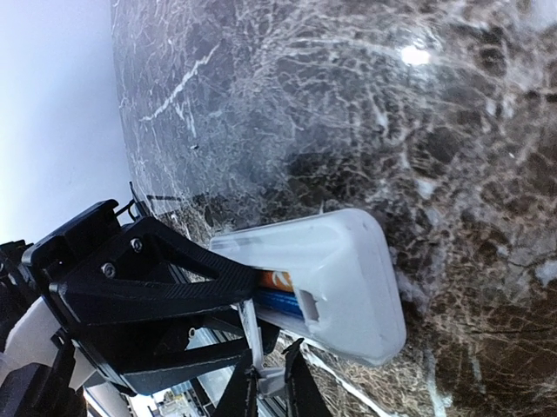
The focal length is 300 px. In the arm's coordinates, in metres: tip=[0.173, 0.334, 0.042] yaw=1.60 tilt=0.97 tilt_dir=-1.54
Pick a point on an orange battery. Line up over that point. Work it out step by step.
Orange battery: at (276, 280)
Spot straight below the gripper: (271, 360)
Error right in the picture ≈ -0.021 m
Error up in the picture ≈ 0.016 m
Picture right, in the arm's axes = (cos(yaw), sin(yaw)) = (cos(1.60), sin(1.60)) = (-0.029, 1.000)
Picture up, in the arm's axes = (-sin(yaw), cos(yaw)) = (-1.000, -0.029)
Move = error right · picture right + error up · picture up = -0.021 · (-0.029, 1.000) + 0.016 · (-1.000, -0.029) = (-0.015, -0.021) m
Goal = tip + move = (0.173, 0.334) + (-0.015, -0.021) = (0.158, 0.313) m
Distance to move = √((-0.015)² + (-0.021)²) = 0.026 m
Lined up already (within 0.02 m)? 0.026 ≥ 0.02, so no
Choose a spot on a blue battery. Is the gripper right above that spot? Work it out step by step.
Blue battery: at (280, 301)
Spot straight below the gripper: (271, 360)
Error right in the picture ≈ -0.018 m (measured parallel to the ground, though from here the point appears right of the landing spot)
Error up in the picture ≈ 0.006 m
Picture right, in the arm's axes = (cos(yaw), sin(yaw)) = (cos(1.60), sin(1.60)) = (-0.029, 1.000)
Picture up, in the arm's axes = (-sin(yaw), cos(yaw)) = (-1.000, -0.029)
Move = error right · picture right + error up · picture up = -0.018 · (-0.029, 1.000) + 0.006 · (-1.000, -0.029) = (-0.005, -0.018) m
Goal = tip + move = (0.173, 0.334) + (-0.005, -0.018) = (0.168, 0.316) m
Distance to move = √((-0.005)² + (-0.018)²) = 0.019 m
Lined up (within 0.02 m)? 0.019 < 0.02, so yes
